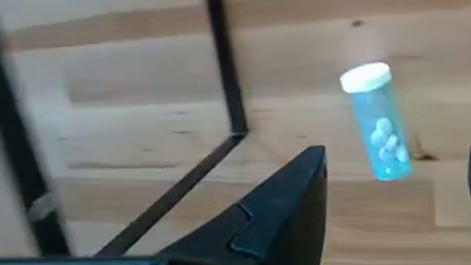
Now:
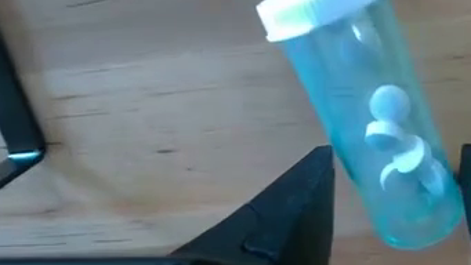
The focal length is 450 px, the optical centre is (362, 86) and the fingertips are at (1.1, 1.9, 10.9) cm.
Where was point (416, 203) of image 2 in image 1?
[393, 164]
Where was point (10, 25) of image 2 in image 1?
[244, 79]
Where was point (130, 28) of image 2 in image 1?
[293, 83]
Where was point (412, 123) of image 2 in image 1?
[392, 132]
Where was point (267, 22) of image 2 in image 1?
[344, 85]
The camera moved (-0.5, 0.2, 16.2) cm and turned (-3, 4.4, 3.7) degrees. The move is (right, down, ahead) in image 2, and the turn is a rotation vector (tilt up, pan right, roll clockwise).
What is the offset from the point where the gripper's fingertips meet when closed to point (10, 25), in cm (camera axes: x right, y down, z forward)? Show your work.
In image 1: (244, 79)
Lens distortion: small
Without the rotation = (244, 79) rotated by (3, -4.4, -3.7) degrees = (205, 64)
Parallax in x = 205 − 10 = 195 px
Pixels from centre = 205 − 362 = -157 px
Depth = (focal length × move right − pixels from centre × move ahead) / parallax = (450 × (-0.5) − (-157) × 16.2) / 195 = (-225 − (-2543.4)) / 195 = 2318.4 / 195 = 11.9 cm
Right of the camera ≈ -9.5 cm
Down from the camera ≈ -1.6 cm
From the fingertips = (right, down, depth) − fingertips = (-9.5, -1.6, 11.9) − (1.1, 1.9, 10.9) = (-10.6, -3.5, 1.0) cm
Would the fingertips close on that exact spot? no
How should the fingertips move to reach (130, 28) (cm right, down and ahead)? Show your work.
In image 1: (293, 83)
Lens distortion: small
Without the rotation = (293, 83) rotated by (3, -4.4, -3.7) degrees = (256, 65)
Parallax in x = 256 − 130 = 126 px
Pixels from centre = 256 − 362 = -106 px
Depth = (focal length × move right − pixels from centre × move ahead) / parallax = (450 × (-0.5) − (-106) × 16.2) / 126 = (-225 − (-1717.2)) / 126 = 1492.2 / 126 = 11.8 cm
Right of the camera = (x − centre x) × depth / focal length = (130 − 362) × 11.8 / 450 = -6.1 cm
Down from the camera = (y − centre y) × depth / focal length = (28 − 86) × 11.8 / 450 = -1.5 cm
From the fingertips = (right, down, depth) − fingertips = (-6.1, -1.5, 11.8) − (1.1, 1.9, 10.9) = (-7.2, -3.4, 0.9) cm
Would the fingertips close on that exact spot? no
